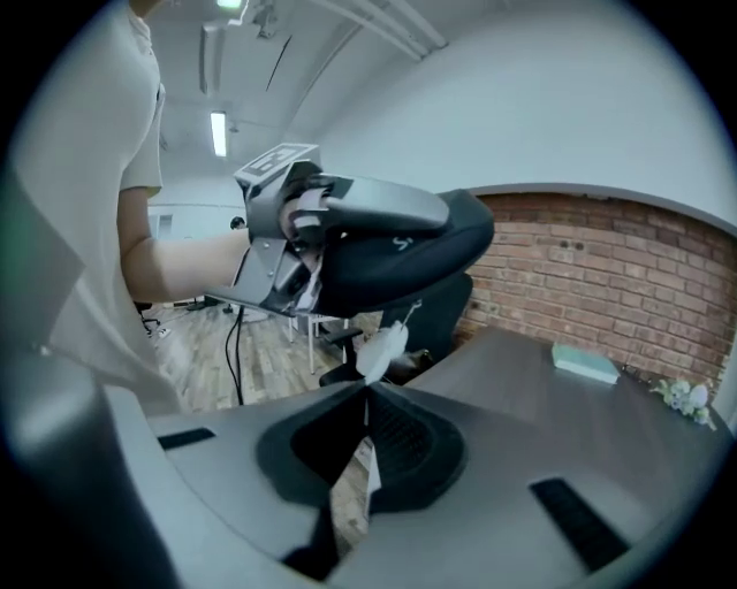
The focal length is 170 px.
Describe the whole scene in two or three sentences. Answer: The photo is a round, fisheye view of an indoor room with a white ceiling, a pale wood-look floor and a wall with a section of red brick. A person in a white top stands on the left with a grey and black gripper device at the end of their arm, while the jaws of the camera's own gripper fill the foreground around a small pale item. On the right, a dark desk holds a light green rectangular item and some pale flowers.
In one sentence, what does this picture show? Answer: A fisheye view from a gripper shows its dark jaws holding a small pale object, with a person's arm and another hand-held gripper device beyond it and a desk by a brick wall.
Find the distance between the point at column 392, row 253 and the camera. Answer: Roughly 12.1 cm.
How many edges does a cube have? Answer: A cube has 12 edges.
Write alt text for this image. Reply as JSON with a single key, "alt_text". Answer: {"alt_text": "Fisheye view over a gripper's jaws toward a person in a white top with a gripper device at the end of their arm, beside a dark desk and a brick wall."}
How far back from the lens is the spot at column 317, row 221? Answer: The depth is 12.6 cm.
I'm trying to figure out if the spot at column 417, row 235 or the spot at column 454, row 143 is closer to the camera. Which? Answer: The spot at column 417, row 235 sits closer.
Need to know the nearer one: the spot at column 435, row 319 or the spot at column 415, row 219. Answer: The nearer one is the spot at column 415, row 219.
